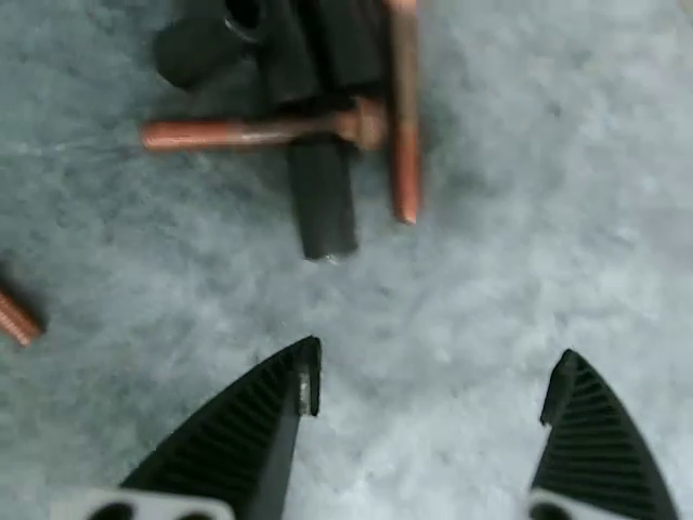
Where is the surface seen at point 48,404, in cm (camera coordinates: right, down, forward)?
(-10.3, 4.8, 16.3)

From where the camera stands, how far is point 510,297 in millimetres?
165

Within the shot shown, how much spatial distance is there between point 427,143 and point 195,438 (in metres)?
0.110

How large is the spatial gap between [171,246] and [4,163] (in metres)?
0.055

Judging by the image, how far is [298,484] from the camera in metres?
0.171

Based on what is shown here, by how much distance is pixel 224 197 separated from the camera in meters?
0.155

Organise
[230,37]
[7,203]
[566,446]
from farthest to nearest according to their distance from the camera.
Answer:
[7,203]
[230,37]
[566,446]

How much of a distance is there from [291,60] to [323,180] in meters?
0.034

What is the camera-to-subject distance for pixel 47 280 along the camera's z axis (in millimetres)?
156

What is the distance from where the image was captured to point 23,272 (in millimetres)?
155

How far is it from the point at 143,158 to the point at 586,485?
14.4cm

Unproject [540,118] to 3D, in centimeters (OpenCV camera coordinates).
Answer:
(5.8, -4.5, 15.6)

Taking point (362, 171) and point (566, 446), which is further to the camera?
point (362, 171)

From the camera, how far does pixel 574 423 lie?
96 millimetres

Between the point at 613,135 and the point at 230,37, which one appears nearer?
the point at 230,37

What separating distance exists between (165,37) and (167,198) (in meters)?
0.047

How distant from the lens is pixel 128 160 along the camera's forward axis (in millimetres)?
152

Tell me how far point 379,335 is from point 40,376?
11.3 cm

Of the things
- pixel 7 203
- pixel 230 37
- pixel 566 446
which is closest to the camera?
pixel 566 446

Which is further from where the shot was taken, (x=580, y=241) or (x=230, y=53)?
(x=580, y=241)

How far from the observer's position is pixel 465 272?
0.163 metres

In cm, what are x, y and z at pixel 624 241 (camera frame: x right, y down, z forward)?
(8.9, -0.7, 16.4)

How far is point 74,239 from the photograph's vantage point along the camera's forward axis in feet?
0.507
